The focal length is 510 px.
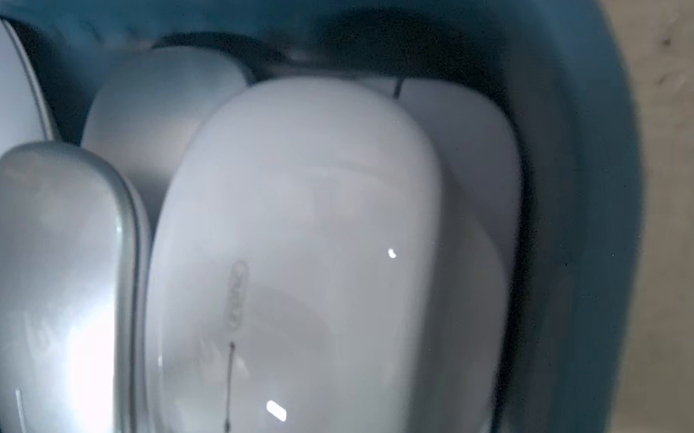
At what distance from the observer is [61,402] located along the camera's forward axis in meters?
0.100

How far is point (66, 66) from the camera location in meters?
0.158

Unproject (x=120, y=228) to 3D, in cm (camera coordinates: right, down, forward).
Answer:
(-4.5, 0.2, 9.6)

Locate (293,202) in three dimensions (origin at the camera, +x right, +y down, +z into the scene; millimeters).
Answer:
(-9, -2, 83)

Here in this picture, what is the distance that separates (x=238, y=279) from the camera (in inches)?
3.31

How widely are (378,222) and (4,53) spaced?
136mm

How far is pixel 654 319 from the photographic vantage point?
124 mm

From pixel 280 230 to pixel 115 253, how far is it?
0.122ft

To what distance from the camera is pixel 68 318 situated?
0.098 m

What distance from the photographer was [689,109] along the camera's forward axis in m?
0.120

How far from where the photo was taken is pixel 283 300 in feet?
0.268

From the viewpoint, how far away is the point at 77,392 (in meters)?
0.098

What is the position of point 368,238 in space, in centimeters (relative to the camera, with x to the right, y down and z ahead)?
(0.3, 0.3, 8.0)

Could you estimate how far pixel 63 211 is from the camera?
3.95 inches

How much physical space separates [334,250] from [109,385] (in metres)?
0.055
